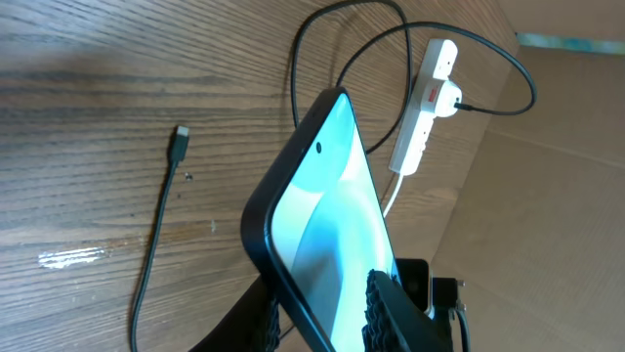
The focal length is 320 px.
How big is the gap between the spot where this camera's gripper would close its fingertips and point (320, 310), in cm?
0.9

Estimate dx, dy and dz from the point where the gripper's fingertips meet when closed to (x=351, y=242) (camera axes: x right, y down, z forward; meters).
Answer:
(0.016, -0.008, 0.032)

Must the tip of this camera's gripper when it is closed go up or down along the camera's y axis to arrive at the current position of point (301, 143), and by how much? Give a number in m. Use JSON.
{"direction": "up", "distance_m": 0.043}

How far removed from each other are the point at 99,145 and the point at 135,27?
81 millimetres

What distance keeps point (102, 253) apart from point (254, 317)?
227mm

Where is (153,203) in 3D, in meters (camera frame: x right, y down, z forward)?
(-0.129, 0.022, 0.256)

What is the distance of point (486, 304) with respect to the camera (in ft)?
2.657

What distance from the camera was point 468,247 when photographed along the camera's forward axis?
2.758ft

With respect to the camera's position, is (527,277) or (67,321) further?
(527,277)

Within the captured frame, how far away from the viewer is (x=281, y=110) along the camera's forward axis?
31.4 centimetres

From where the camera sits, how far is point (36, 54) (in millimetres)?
175

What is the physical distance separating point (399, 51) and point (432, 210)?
17.41 inches

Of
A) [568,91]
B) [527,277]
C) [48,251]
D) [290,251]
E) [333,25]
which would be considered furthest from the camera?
[527,277]

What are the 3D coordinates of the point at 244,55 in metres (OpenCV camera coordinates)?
(-0.058, -0.101, 0.265)

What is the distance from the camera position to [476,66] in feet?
2.018

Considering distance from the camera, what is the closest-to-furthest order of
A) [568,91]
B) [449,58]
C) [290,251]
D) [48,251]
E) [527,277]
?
[290,251]
[48,251]
[449,58]
[568,91]
[527,277]

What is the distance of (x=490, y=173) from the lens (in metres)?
0.803

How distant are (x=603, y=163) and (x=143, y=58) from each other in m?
0.851

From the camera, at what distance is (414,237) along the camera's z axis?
725 millimetres

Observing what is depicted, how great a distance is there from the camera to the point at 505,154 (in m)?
0.781

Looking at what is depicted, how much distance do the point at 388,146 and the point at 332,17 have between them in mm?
225

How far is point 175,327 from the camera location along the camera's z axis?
1.046 feet

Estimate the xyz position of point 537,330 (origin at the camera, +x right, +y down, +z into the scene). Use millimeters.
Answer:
(524, 361, 734)

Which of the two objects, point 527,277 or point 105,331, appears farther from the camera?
point 527,277

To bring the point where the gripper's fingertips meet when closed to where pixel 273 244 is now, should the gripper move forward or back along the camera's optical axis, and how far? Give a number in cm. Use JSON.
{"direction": "back", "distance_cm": 2.0}

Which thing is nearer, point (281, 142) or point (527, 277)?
point (281, 142)

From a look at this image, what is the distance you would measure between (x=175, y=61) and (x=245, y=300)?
207 millimetres
